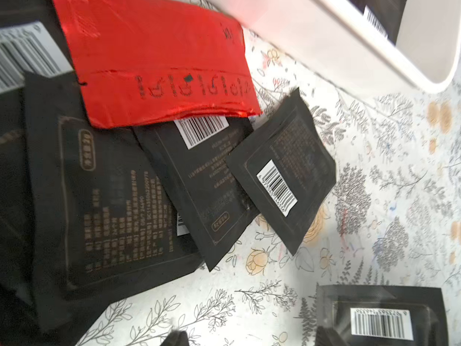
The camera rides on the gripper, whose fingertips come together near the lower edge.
Query: Work out where to send the fingers, relative to themselves, to reach the red sachet.
Result: Move 0.04 metres left, 0.09 metres up and 0.06 metres forward.
Query: Move the end effector until it points at the black barcoded tea bag at (282, 165) — how far in each direction, sideways and vertical?
Result: Move 0.02 metres right and 0.03 metres up to align with the black barcoded tea bag at (282, 165).
Query: what's the forward distance to the black barcoded tea bag at (282, 165) from the fingertips along the approach axis
Result: The black barcoded tea bag at (282, 165) is 0.10 metres ahead.
